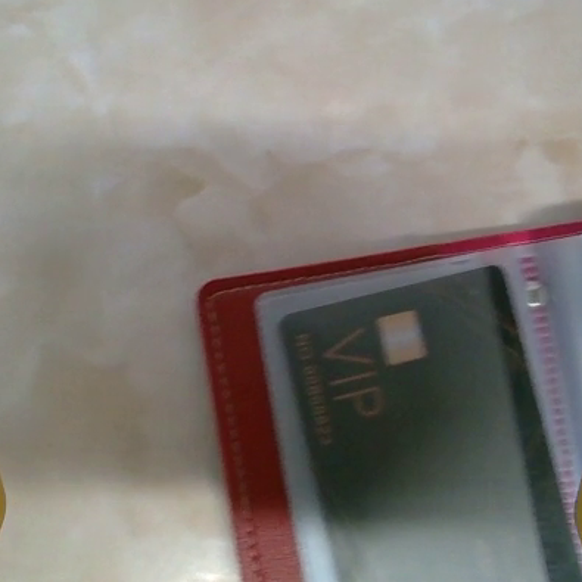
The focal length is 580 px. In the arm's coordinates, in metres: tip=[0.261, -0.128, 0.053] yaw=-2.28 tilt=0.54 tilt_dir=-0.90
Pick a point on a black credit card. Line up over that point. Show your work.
Black credit card: pixel (413, 429)
Where the gripper would land: (271, 437)
Error right in the image ≈ 0.031 m
Error up in the image ≈ 0.002 m
Image right, in the arm's axes = (cos(yaw), sin(yaw)) = (cos(-2.28), sin(-2.28)) = (-0.651, -0.759)
Image up, in the arm's axes = (-sin(yaw), cos(yaw)) = (0.759, -0.651)
Move = error right × image right + error up × image up = 0.031 × (-0.651, -0.759) + 0.002 × (0.759, -0.651) = (-0.019, -0.025) m
Target = tip + move = (0.261, -0.128) + (-0.019, -0.025) = (0.242, -0.153) m
Distance to move = √((-0.019)² + (-0.025)²) = 0.031 m
Already lined up (within 0.02 m)? 0.031 ≥ 0.02, so no
